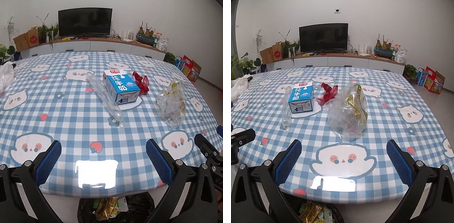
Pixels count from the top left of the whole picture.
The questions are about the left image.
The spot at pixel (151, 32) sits 118.2 cm from the camera.
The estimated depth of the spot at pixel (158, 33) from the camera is 123.4 cm.
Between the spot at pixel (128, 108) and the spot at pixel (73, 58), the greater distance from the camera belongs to the spot at pixel (73, 58).
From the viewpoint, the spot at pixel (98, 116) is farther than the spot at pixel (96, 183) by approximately 9.0 cm.
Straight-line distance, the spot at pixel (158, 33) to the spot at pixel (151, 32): 19.1 cm.
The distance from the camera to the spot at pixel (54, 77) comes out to 31.5 cm.
